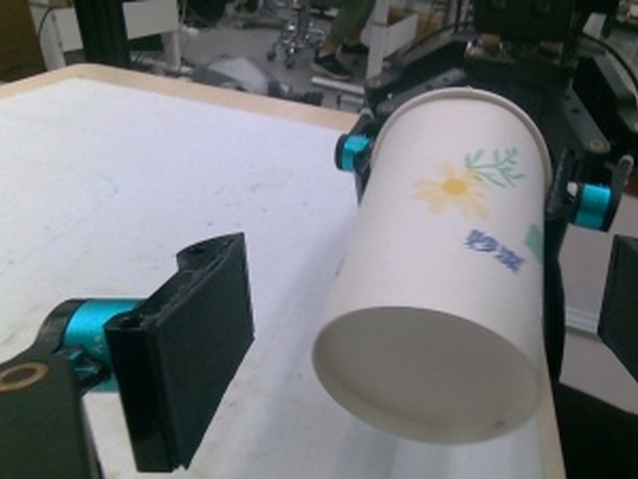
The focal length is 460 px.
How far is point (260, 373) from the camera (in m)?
0.228
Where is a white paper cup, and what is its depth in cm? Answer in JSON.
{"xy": [426, 350], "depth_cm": 10.0}
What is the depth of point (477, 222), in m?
0.108
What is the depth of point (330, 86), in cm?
263.2
